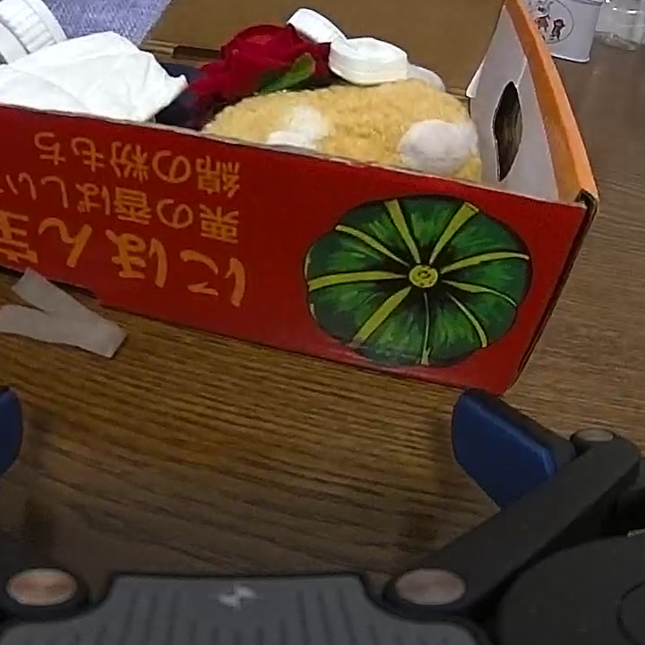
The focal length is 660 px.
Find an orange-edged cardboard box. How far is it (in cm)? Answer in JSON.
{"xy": [373, 267], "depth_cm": 17.0}
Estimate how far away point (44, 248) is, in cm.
20.1
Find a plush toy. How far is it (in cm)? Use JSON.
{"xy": [417, 126], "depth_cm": 20.7}
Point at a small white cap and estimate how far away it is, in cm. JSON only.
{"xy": [22, 10], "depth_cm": 25.3}
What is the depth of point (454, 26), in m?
0.340
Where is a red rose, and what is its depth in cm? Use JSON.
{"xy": [270, 58], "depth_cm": 22.9}
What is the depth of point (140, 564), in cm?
14.1
